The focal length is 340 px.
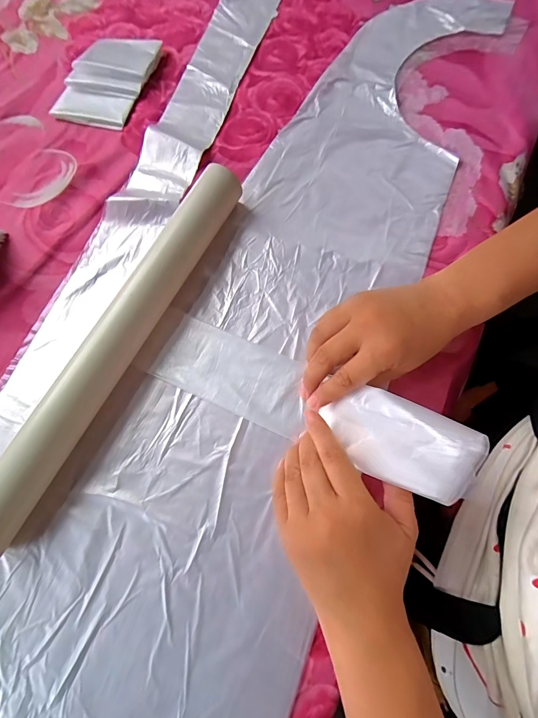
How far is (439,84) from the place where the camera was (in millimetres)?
369

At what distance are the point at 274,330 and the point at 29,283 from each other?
9.23 inches

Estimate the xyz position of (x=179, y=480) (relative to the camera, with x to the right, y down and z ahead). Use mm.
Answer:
(-71, 96, 272)

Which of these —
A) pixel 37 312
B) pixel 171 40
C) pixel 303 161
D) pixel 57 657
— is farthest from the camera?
pixel 171 40

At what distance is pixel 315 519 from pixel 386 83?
430 mm

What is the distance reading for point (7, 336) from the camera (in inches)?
12.17

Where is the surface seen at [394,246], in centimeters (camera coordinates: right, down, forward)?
(11.6, -10.4, 32.0)

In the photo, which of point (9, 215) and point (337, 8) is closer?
point (9, 215)

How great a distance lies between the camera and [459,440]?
189mm

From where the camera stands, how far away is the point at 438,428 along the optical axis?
0.20m

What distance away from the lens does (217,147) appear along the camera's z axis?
359 millimetres

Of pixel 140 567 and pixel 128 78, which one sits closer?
pixel 140 567

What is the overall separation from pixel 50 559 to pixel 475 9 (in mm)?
692

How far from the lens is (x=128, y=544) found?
0.26 meters

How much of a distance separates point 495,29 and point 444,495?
0.51 m

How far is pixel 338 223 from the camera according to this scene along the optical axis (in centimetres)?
32.7

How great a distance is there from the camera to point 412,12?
392 mm

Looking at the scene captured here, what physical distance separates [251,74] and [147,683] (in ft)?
1.84

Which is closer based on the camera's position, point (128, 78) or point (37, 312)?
point (37, 312)

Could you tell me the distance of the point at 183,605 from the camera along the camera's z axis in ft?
0.82

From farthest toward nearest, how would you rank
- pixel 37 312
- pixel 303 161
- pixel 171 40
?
1. pixel 171 40
2. pixel 303 161
3. pixel 37 312

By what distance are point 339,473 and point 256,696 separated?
0.544ft

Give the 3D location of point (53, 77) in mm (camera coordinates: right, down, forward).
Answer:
(-243, -318, 389)
